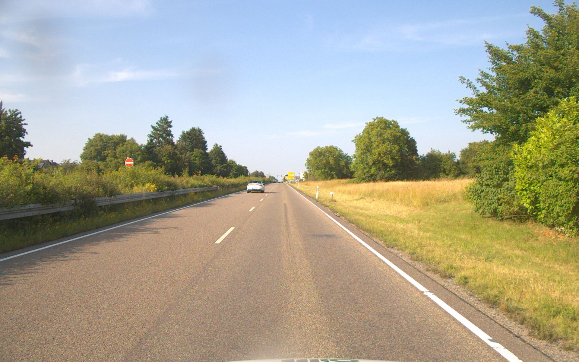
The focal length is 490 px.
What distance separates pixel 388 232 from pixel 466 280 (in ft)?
23.0

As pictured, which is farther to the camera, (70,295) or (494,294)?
(494,294)

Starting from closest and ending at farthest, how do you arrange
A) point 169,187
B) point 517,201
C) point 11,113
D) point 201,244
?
1. point 201,244
2. point 517,201
3. point 169,187
4. point 11,113

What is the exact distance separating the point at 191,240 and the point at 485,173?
36.0 feet

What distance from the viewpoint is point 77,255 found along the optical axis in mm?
9632

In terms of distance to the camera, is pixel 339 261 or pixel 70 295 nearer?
pixel 70 295

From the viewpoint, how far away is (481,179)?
17.5 meters

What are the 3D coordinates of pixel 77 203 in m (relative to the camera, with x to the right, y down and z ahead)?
(-6.65, 0.73, 14.92)

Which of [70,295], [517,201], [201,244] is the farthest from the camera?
[517,201]

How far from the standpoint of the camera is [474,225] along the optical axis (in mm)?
15669

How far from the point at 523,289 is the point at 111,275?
6289 millimetres

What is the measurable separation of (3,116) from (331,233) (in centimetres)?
4183

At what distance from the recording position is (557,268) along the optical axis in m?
9.63

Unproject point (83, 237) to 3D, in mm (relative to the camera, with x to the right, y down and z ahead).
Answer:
(-5498, 1474, 12717)

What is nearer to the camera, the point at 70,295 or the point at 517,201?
the point at 70,295

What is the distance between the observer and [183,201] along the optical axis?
1121 inches

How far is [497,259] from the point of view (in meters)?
9.72

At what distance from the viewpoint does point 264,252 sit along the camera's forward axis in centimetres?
1045

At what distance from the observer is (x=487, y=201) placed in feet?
53.9

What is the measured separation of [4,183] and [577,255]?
12782 millimetres

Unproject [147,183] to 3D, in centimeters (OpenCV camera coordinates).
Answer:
(-755, 28, 2506)

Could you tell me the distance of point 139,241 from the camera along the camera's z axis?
11848 millimetres

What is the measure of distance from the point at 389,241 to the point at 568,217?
4.22 metres
